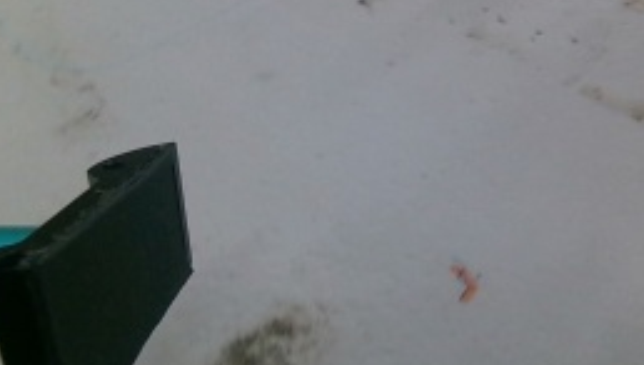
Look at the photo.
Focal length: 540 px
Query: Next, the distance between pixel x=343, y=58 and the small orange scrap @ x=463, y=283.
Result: approximately 10.3 centimeters
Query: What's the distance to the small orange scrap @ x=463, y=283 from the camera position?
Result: approximately 14.4 centimeters
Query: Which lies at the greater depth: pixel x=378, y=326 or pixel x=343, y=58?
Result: pixel x=343, y=58
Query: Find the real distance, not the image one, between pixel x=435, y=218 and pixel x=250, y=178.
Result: approximately 5.9 centimeters
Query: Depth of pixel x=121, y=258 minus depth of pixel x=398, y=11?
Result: approximately -14.5 centimeters
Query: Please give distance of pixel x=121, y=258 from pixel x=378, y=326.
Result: approximately 7.6 centimeters
